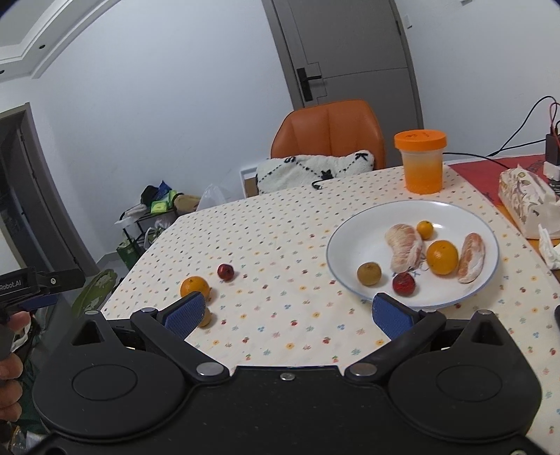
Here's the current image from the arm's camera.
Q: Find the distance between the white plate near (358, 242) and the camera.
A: I'd say 33.7 cm.
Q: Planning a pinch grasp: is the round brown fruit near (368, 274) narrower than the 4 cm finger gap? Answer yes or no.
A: yes
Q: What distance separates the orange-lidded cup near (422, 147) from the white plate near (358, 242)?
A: I'd say 21.2 cm.
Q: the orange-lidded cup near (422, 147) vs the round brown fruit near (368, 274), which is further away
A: It would be the orange-lidded cup.
